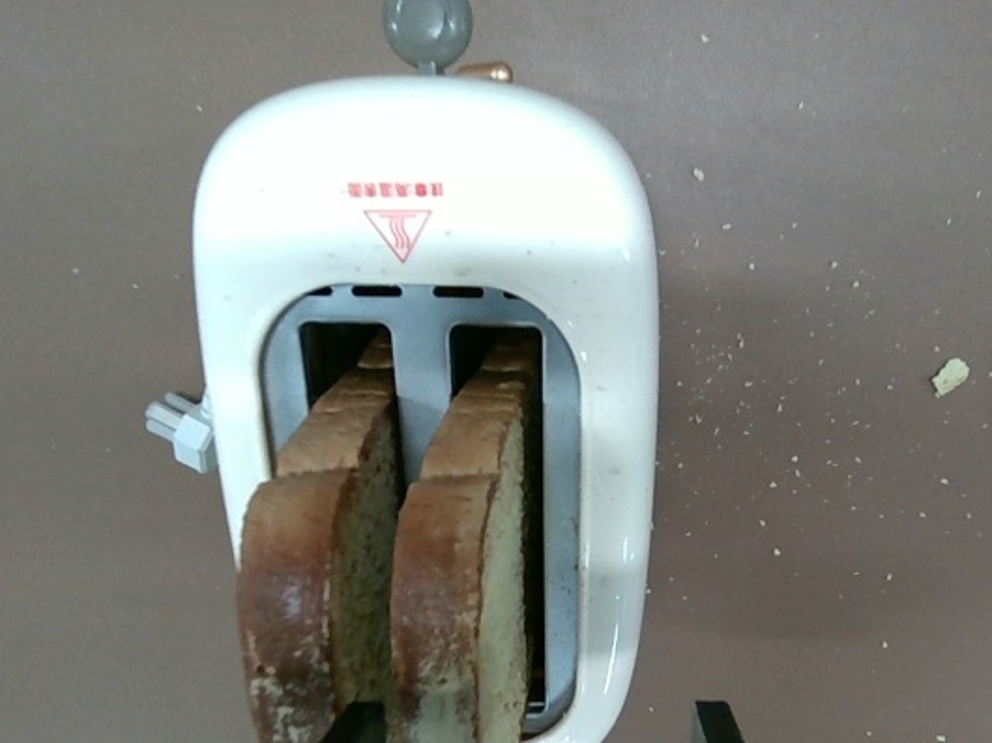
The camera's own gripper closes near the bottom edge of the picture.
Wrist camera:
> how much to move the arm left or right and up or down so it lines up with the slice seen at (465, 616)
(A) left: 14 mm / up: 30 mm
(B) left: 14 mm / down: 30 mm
A
